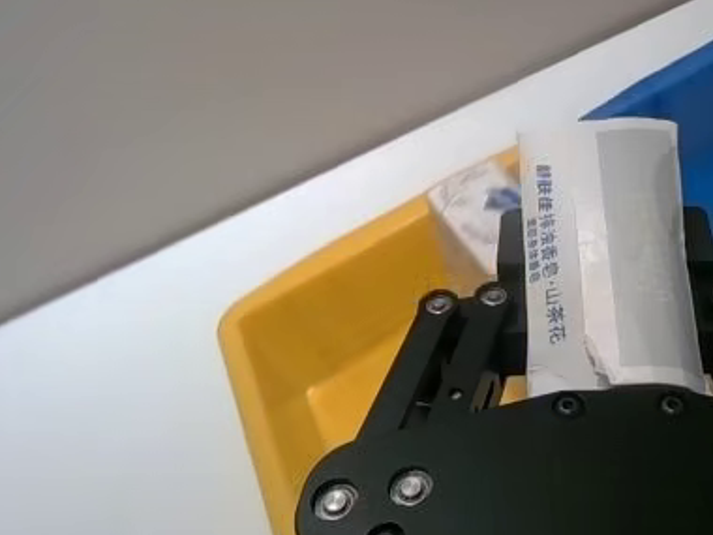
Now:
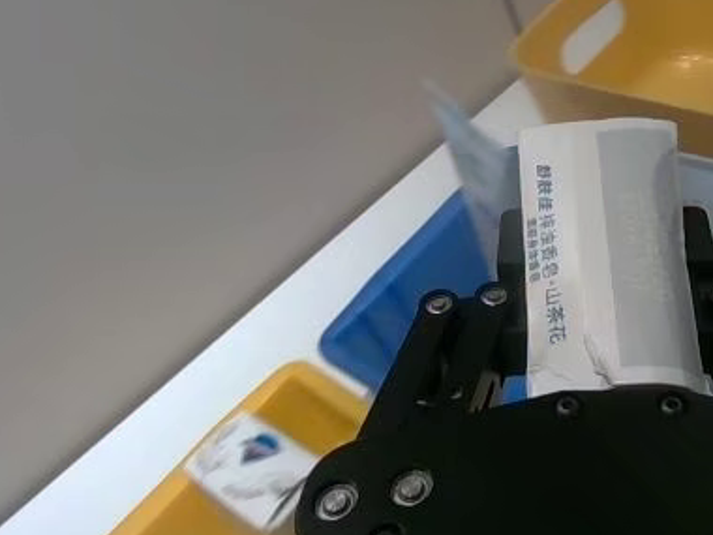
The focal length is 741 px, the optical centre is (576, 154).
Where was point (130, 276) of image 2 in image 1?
[405, 19]
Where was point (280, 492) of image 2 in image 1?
hidden
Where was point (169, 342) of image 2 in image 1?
[421, 96]
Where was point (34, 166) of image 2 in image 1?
out of view
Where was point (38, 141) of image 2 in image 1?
out of view
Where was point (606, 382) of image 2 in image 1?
moved
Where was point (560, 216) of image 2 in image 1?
moved
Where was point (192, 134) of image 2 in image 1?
out of view
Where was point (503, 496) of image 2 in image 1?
on the gripper
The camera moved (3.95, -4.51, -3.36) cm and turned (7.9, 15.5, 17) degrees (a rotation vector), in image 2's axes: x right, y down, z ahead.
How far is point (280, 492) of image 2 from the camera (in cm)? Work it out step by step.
In image 1: hidden, so can't triangulate
Depth by eye ≈ 28.0 cm
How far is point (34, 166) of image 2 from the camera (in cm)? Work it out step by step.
In image 1: out of view, so can't triangulate
Depth by eye ≈ 37.5 cm
